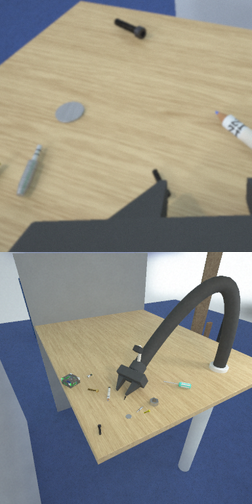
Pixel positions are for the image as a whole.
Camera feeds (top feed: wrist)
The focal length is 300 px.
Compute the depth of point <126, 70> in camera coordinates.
10.7 inches
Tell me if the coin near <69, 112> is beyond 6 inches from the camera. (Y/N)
Y
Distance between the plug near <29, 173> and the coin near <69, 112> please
2.3 inches
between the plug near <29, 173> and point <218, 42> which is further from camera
point <218, 42>
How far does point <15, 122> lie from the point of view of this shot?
9.9 inches
